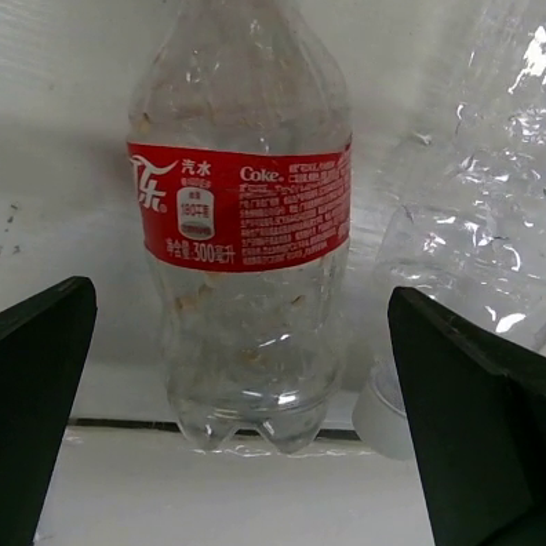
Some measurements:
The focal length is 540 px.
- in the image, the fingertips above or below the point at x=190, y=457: above
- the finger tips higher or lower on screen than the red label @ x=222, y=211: lower
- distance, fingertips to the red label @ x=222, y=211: 3.1 centimeters
